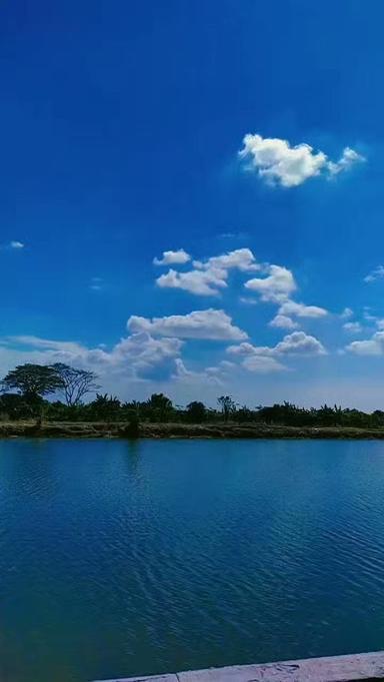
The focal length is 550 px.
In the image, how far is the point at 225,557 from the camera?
44.4 ft

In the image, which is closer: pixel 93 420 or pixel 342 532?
pixel 342 532

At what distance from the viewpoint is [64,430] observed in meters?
64.6

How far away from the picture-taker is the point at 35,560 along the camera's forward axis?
1335 cm

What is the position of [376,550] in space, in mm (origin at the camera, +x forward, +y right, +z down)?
(14617, 4901, 5579)

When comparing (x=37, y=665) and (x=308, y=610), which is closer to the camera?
(x=37, y=665)

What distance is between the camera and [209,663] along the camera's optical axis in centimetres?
805

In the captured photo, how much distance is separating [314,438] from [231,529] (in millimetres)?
62372

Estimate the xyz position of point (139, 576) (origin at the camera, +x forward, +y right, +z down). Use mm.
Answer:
(12039, -1149, 5164)

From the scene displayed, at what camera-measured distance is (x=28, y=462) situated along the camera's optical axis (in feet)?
119

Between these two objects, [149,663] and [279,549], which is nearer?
[149,663]

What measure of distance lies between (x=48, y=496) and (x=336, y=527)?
471 inches

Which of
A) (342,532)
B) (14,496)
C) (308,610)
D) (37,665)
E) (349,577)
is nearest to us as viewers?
(37,665)

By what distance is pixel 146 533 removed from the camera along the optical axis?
52.6 feet

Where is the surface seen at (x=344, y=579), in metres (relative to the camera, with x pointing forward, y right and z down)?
(12.24, 3.39, 5.32)

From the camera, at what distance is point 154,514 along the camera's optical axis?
18.9 m

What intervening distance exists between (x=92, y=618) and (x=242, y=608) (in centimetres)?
275

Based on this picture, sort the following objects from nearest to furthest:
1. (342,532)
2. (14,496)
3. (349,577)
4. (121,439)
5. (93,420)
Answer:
1. (349,577)
2. (342,532)
3. (14,496)
4. (121,439)
5. (93,420)

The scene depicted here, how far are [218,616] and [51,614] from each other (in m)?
3.01

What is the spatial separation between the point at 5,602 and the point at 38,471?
21.8 m

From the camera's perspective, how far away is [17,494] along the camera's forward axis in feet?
76.7

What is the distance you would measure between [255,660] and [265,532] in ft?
27.3

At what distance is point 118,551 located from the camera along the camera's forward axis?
14.1m
